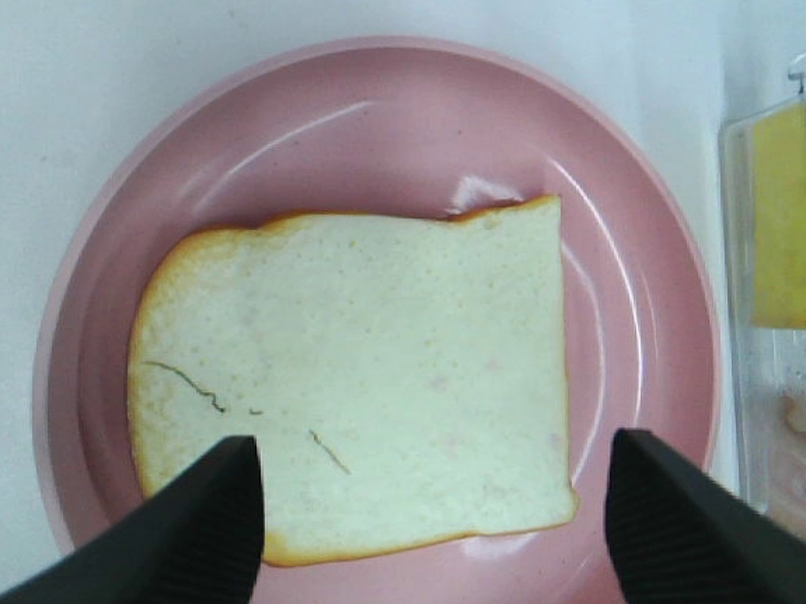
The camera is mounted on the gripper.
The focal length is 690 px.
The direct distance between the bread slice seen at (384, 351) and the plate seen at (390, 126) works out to 0.072 m.
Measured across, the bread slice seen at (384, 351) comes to 0.128 m.
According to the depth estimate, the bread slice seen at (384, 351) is 0.202 m from the camera.
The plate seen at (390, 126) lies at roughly 0.219 m from the camera.
